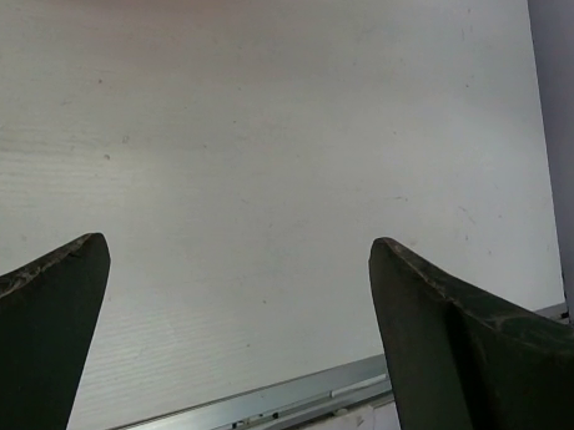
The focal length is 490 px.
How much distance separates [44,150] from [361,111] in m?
0.31

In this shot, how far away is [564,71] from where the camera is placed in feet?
2.53

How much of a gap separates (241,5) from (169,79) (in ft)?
0.35

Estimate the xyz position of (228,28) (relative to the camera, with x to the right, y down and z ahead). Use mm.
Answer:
(-50, -163, 416)

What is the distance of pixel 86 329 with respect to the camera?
0.433ft

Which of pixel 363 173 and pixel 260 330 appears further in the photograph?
pixel 363 173

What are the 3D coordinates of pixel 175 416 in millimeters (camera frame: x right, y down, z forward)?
(-83, 150, 365)

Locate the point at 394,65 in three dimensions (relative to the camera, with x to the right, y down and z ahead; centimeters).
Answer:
(12.0, -16.8, 54.8)

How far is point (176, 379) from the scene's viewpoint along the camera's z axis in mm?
365

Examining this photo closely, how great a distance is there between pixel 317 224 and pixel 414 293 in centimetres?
35.2

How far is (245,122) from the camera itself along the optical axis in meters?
0.42

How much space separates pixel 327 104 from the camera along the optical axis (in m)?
0.48

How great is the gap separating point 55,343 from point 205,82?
1.048 ft

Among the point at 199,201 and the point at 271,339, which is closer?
the point at 199,201

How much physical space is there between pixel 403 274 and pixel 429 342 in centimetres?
2.0

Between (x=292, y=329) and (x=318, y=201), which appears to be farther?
(x=318, y=201)

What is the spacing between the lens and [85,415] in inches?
12.71

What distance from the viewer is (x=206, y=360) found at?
381mm

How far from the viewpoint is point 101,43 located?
0.35 metres

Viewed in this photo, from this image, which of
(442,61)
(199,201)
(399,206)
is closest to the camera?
(199,201)

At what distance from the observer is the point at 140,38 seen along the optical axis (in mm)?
364

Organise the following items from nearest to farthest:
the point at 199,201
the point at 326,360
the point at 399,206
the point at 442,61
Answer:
the point at 199,201 < the point at 326,360 < the point at 399,206 < the point at 442,61

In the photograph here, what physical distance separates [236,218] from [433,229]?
0.26 m
